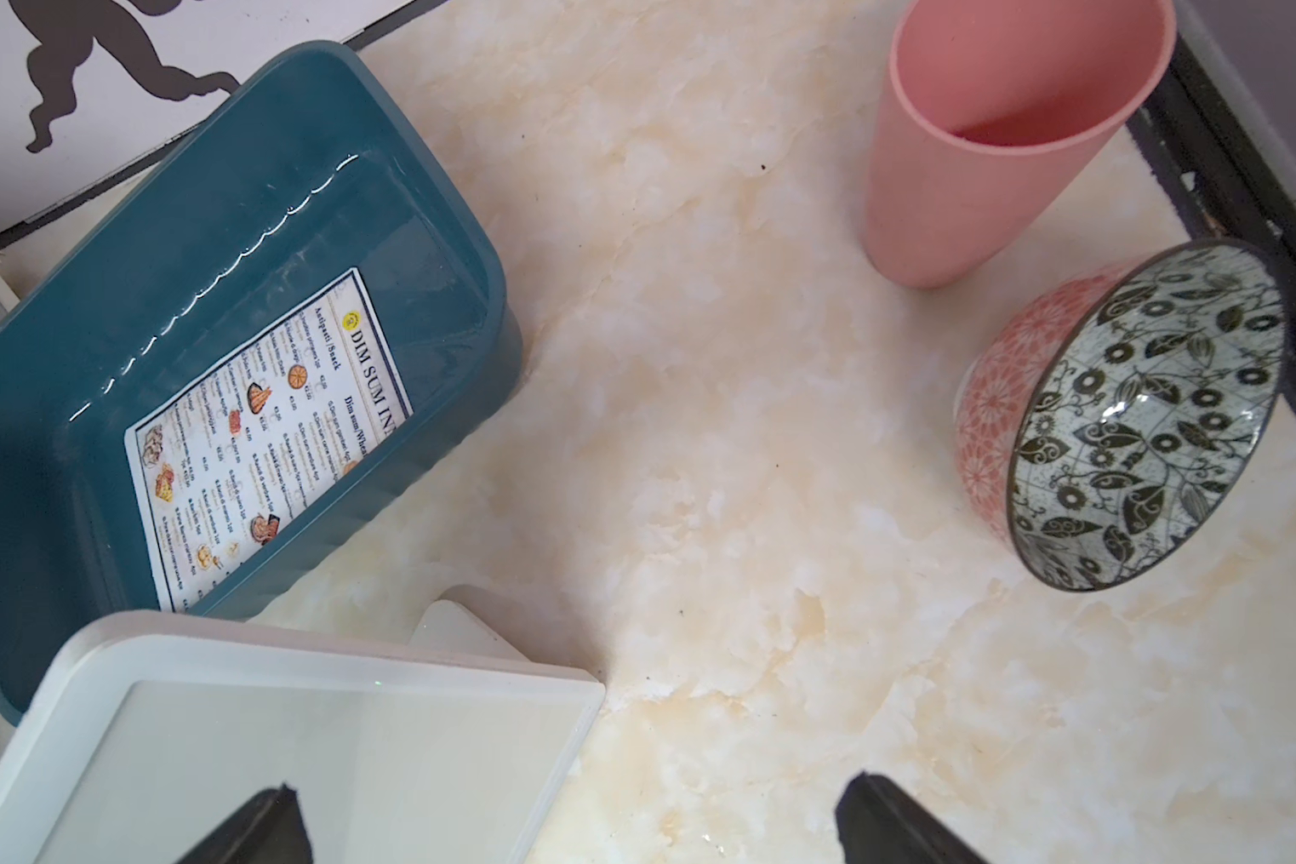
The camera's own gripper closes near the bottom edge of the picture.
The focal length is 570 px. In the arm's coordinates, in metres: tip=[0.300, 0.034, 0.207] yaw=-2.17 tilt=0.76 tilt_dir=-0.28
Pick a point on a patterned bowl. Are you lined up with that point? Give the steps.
Patterned bowl: pixel (1119, 414)
Spot straight below the gripper: (692, 709)
Offset right in the picture ≈ 0.187 m
Offset up in the picture ≈ 0.118 m
Picture right, in the arm's axes = (cos(yaw), sin(yaw)) = (cos(-2.17), sin(-2.17)) = (-0.564, -0.826)
Picture up, in the arm's axes = (-sin(yaw), cos(yaw)) = (0.826, -0.564)
Move = offset right × picture right + offset up × picture up = 0.187 × (-0.564, -0.826) + 0.118 × (0.826, -0.564) = (-0.008, -0.221) m
Target = tip + move = (0.300, 0.034) + (-0.008, -0.221) = (0.292, -0.187) m
Length of the move = √((-0.008)² + (-0.221)²) = 0.221 m
Lined up (within 0.02 m)? 0.221 ≥ 0.02, so no
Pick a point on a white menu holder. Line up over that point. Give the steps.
White menu holder: pixel (416, 801)
Spot straight below the gripper: (692, 709)
Offset right in the picture ≈ -0.087 m
Offset up in the picture ≈ -0.023 m
Picture right, in the arm's axes = (cos(yaw), sin(yaw)) = (cos(-2.17), sin(-2.17)) = (-0.564, -0.826)
Picture up, in the arm's axes = (-sin(yaw), cos(yaw)) = (0.826, -0.564)
Move = offset right × picture right + offset up × picture up = -0.087 × (-0.564, -0.826) + (-0.023) × (0.826, -0.564) = (0.030, 0.085) m
Target = tip + move = (0.300, 0.034) + (0.030, 0.085) = (0.330, 0.119) m
Length of the move = √(0.030² + 0.085²) = 0.090 m
Lined up before moving (within 0.02 m)? 0.090 ≥ 0.02, so no
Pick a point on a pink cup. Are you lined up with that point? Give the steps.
Pink cup: pixel (996, 151)
Spot straight below the gripper: (692, 709)
Offset right in the picture ≈ 0.116 m
Offset up in the picture ≈ 0.172 m
Picture right, in the arm's axes = (cos(yaw), sin(yaw)) = (cos(-2.17), sin(-2.17)) = (-0.564, -0.826)
Picture up, in the arm's axes = (-sin(yaw), cos(yaw)) = (0.826, -0.564)
Move = offset right × picture right + offset up × picture up = 0.116 × (-0.564, -0.826) + 0.172 × (0.826, -0.564) = (0.077, -0.193) m
Target = tip + move = (0.300, 0.034) + (0.077, -0.193) = (0.377, -0.159) m
Length of the move = √(0.077² + (-0.193)²) = 0.208 m
Lined up (within 0.02 m)? 0.208 ≥ 0.02, so no
